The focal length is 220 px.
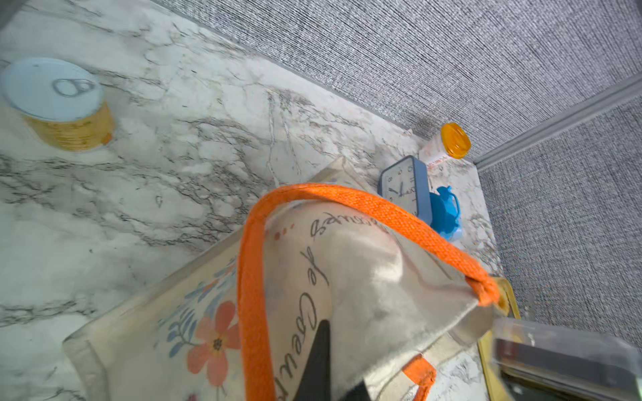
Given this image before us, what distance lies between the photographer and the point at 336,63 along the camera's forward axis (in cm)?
52.5

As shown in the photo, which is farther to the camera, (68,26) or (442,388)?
(442,388)

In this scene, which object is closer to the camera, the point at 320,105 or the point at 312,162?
the point at 312,162

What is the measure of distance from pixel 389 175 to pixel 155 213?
426 mm

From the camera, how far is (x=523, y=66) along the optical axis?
541 millimetres

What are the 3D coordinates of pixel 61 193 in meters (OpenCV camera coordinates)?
(-0.308, -0.012, 0.259)

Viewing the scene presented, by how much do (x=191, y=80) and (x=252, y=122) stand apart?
11.4cm

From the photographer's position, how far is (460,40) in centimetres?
48.9

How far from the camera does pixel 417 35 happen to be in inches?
18.77

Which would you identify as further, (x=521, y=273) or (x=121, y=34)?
(x=521, y=273)

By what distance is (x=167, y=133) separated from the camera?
13.24 inches

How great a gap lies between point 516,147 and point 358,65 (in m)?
0.624

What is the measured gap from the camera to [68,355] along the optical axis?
205mm

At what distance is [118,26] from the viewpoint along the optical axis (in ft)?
1.148

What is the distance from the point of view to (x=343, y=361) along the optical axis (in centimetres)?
7.0

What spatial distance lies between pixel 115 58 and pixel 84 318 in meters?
0.336

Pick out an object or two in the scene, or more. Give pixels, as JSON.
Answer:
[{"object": "pull-ring lid", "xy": [59, 104]}]

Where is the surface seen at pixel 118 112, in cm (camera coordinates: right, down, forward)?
(-29.3, -12.0, 31.3)
